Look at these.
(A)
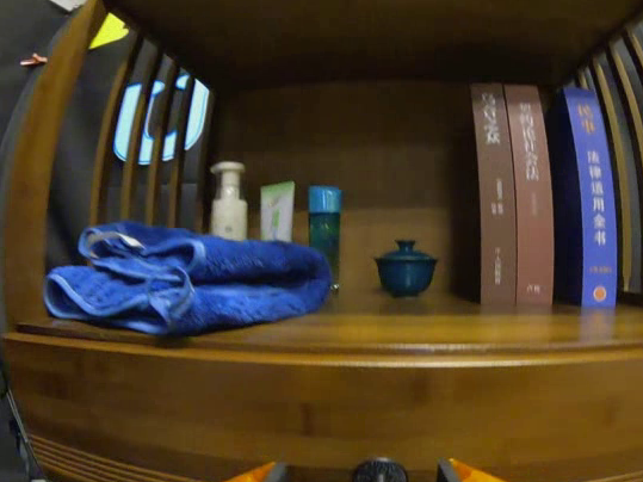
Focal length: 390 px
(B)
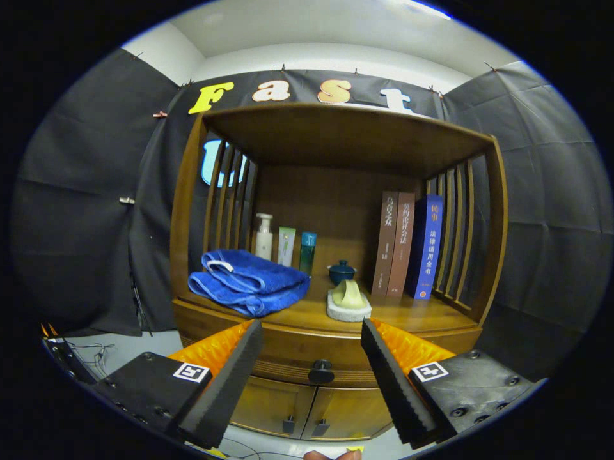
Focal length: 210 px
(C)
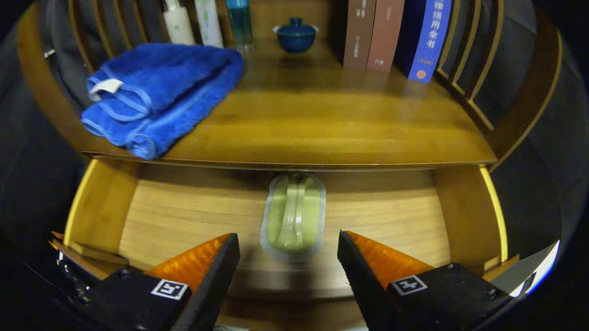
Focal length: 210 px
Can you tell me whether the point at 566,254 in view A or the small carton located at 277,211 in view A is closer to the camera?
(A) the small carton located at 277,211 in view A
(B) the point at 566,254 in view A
B
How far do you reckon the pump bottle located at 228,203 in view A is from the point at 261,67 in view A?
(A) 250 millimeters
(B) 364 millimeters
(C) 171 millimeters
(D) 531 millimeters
A
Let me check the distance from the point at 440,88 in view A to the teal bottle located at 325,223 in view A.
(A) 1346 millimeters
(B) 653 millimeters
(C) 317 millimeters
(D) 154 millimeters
C
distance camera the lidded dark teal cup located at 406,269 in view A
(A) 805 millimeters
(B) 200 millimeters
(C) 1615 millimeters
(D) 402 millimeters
D
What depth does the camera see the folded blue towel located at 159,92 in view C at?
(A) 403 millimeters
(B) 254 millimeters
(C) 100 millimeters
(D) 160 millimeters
D
